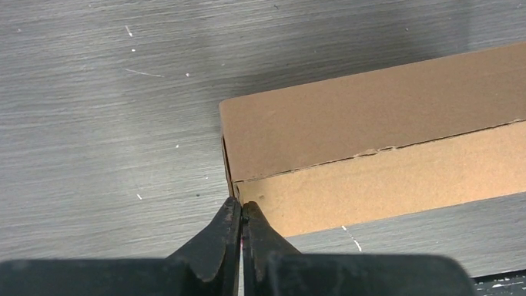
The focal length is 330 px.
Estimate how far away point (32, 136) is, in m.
0.334
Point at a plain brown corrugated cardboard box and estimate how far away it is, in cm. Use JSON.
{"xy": [439, 132], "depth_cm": 16.6}
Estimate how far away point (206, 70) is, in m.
0.330
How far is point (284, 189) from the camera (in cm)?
16.6
